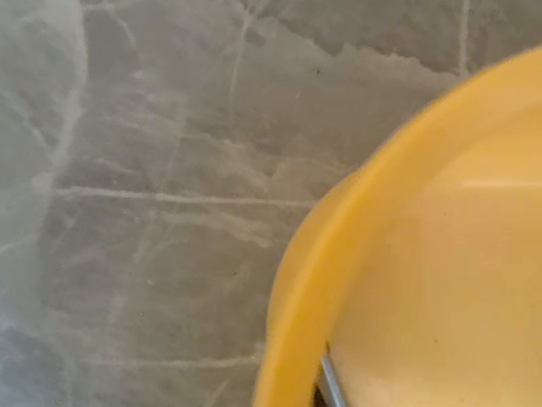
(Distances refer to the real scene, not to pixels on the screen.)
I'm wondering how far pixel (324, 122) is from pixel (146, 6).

roughly 4.6 centimetres

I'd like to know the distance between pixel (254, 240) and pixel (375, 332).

roughly 3.6 centimetres

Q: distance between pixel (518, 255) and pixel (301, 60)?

roughly 7.0 centimetres

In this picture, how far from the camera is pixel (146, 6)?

roughly 10.3 centimetres

